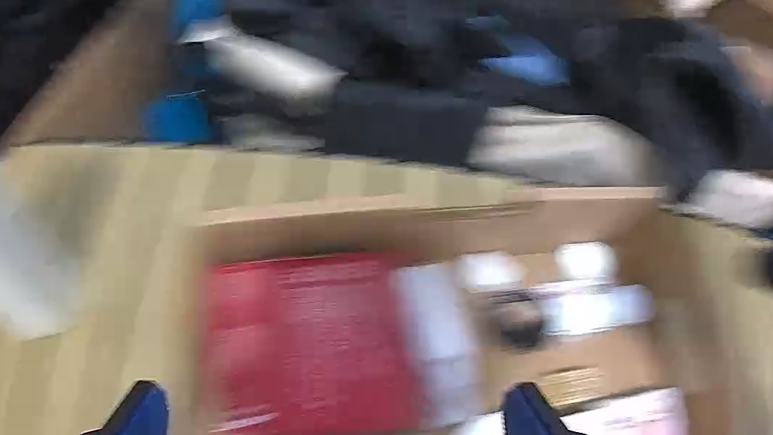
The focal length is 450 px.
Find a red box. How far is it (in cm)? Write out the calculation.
Location: (306, 352)
Opposite edges: (205, 357), (401, 340)
Size in the image = √((401 - 205)² + (357 - 340)²) = 197 px
Real size ≈ 10.7 cm
Depth = focal length · real size / size in the image = 450 · 10.7 / 197 = 24.4 cm
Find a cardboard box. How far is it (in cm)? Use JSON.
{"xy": [672, 352], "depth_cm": 24.6}
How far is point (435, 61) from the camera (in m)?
0.359
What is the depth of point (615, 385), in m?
0.261
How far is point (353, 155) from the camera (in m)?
0.417
